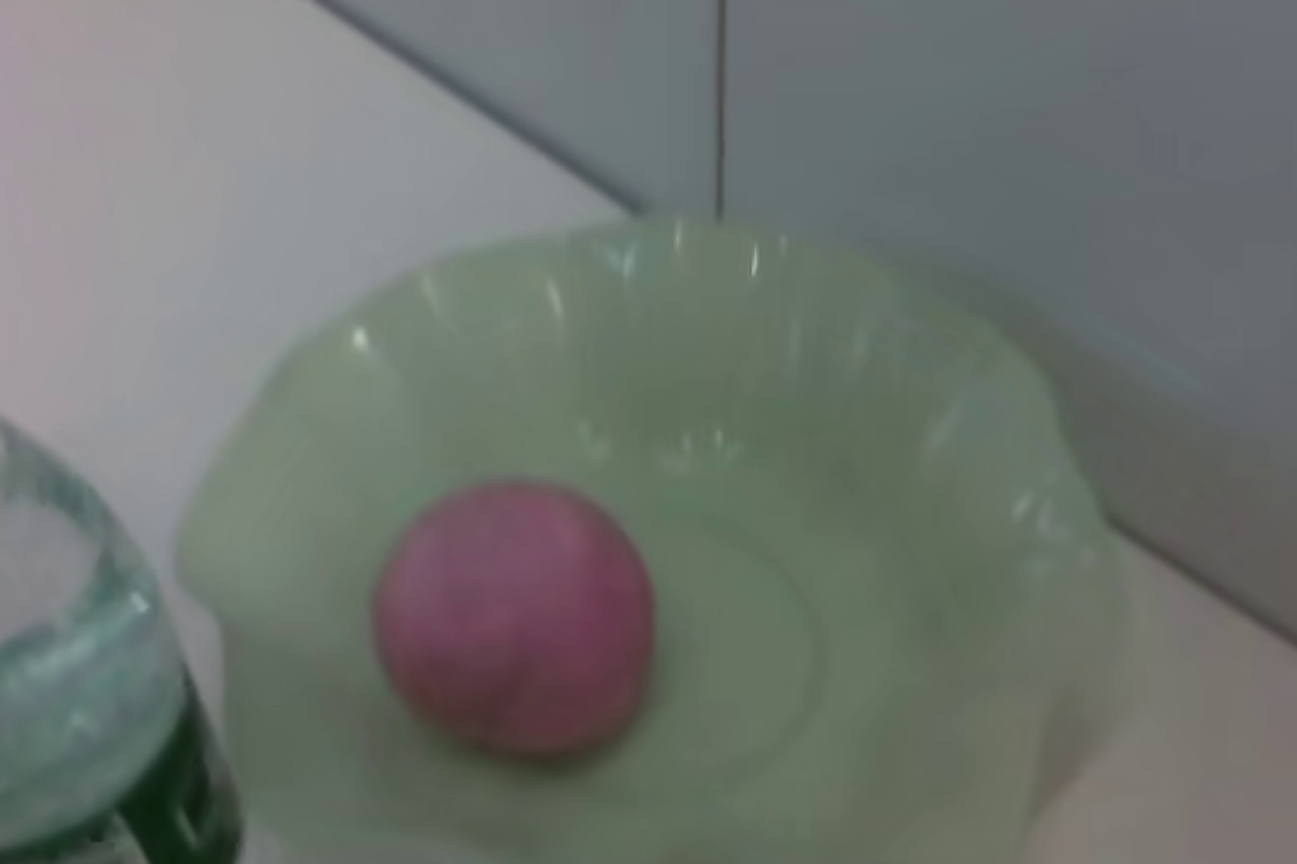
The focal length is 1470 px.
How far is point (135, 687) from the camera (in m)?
0.26
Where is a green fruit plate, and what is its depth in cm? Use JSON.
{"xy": [891, 560], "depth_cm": 38.4}
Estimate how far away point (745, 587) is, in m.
0.39
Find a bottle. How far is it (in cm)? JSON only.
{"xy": [10, 731], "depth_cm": 24.9}
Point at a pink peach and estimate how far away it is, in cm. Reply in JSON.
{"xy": [517, 616], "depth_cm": 32.4}
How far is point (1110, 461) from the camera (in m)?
0.40
